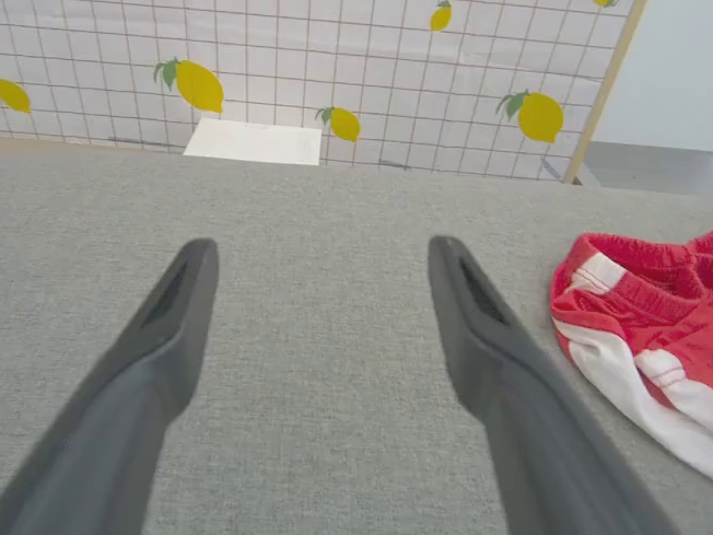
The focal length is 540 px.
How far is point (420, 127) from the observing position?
927mm

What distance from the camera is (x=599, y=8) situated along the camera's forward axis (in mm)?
802

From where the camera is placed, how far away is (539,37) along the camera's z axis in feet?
2.722

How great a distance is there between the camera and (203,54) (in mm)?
821

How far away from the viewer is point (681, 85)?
3.553 feet

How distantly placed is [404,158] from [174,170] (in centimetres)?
61.5

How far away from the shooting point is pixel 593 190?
458mm

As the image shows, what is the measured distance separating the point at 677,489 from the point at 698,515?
0.012 meters

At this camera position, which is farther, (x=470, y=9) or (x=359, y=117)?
(x=359, y=117)

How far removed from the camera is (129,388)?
7.2cm

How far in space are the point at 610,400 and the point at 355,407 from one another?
0.125m

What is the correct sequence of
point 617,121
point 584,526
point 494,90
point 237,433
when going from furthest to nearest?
point 617,121
point 494,90
point 237,433
point 584,526

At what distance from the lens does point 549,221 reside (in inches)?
15.90

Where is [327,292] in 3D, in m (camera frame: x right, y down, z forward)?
(-0.018, 0.014, 0.309)

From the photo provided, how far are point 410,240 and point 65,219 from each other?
9.15 inches

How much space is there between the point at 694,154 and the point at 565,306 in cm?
111.8

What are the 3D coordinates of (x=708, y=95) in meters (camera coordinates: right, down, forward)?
(0.702, -0.346, 1.098)

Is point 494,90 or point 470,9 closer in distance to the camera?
point 470,9

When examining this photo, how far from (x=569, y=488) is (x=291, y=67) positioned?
860mm

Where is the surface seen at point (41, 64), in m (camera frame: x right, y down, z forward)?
(-0.531, -0.342, 0.817)

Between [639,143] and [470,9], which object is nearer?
[470,9]

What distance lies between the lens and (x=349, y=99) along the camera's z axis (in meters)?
0.884

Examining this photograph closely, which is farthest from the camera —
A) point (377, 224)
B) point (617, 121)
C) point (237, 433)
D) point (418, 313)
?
point (617, 121)
